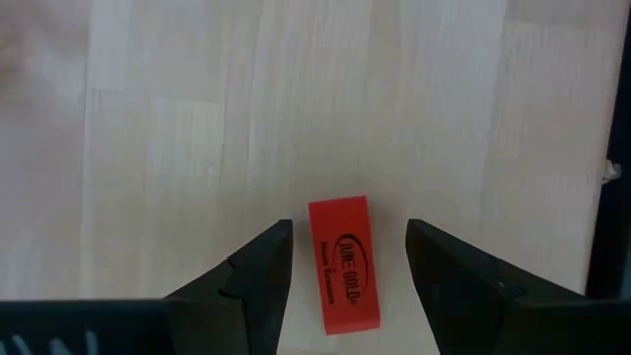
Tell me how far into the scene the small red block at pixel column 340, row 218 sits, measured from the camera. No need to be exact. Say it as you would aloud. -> eleven centimetres
